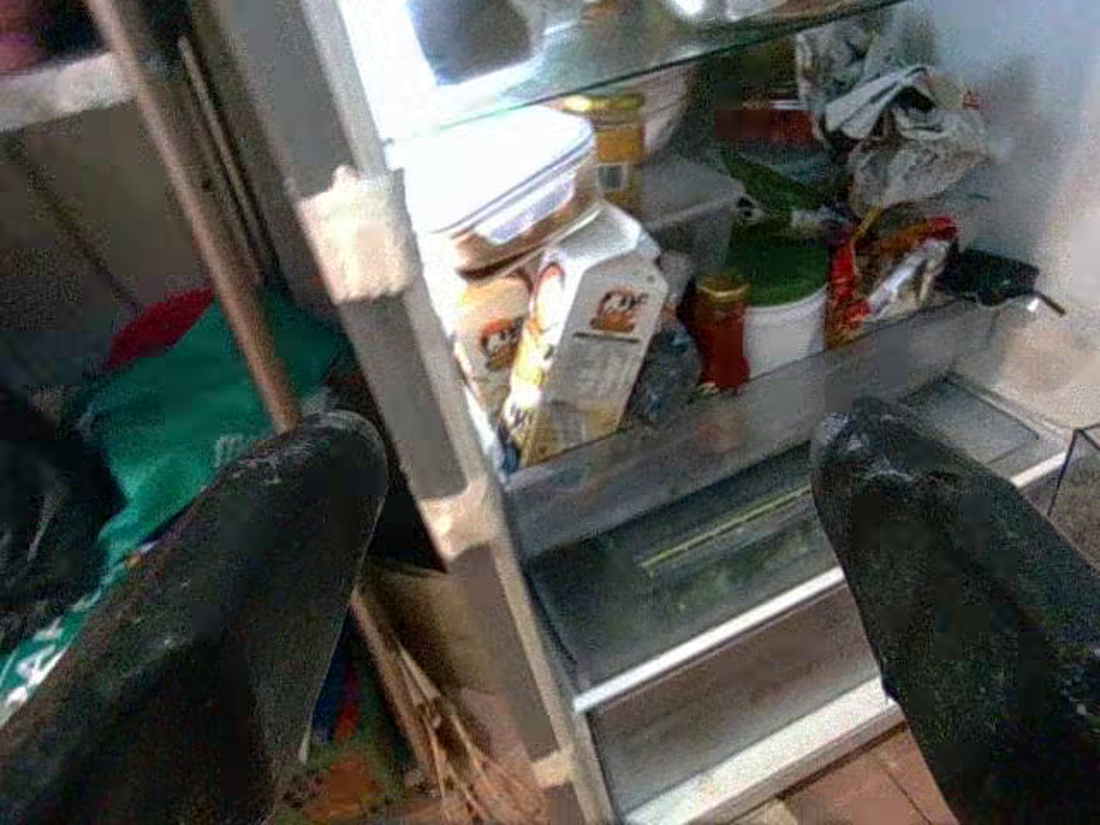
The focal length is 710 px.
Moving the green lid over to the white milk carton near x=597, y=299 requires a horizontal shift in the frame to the left.
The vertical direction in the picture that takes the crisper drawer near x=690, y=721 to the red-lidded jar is up.
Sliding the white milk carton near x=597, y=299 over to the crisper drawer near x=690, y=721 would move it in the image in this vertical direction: down.
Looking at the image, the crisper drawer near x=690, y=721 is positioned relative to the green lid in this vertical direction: down.
